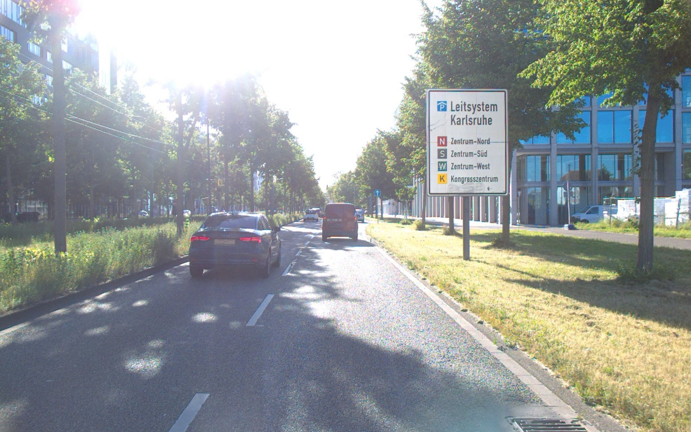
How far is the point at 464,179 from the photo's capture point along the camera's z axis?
58.0ft

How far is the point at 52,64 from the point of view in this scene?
39.3 ft

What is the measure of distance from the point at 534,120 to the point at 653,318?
1167 cm

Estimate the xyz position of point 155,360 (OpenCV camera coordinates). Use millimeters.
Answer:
(-1989, 1441, 6334)

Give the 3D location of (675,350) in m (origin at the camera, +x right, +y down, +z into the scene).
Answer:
(3.64, 1.41, 6.66)

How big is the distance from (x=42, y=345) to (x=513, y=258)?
14150 mm

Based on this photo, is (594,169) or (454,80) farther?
(594,169)

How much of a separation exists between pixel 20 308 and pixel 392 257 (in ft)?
41.8

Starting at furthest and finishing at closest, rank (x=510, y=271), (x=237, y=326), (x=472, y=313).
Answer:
(x=510, y=271) > (x=472, y=313) > (x=237, y=326)

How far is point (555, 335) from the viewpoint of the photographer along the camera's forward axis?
7.25 metres

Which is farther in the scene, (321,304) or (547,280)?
(547,280)

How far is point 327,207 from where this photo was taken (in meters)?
28.5

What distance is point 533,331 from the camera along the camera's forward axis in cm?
744

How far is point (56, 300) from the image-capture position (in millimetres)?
9247

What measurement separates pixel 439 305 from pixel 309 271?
5.95m

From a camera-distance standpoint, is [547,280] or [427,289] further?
[547,280]

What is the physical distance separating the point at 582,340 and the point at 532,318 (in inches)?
55.6

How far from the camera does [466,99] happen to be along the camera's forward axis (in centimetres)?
1771

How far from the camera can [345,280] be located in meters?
13.6

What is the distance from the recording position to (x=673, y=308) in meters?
9.91

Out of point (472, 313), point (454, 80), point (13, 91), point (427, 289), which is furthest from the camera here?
point (13, 91)

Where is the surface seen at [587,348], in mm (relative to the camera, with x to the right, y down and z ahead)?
(2625, 1364, 6544)

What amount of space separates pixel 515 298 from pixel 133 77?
14.7 metres
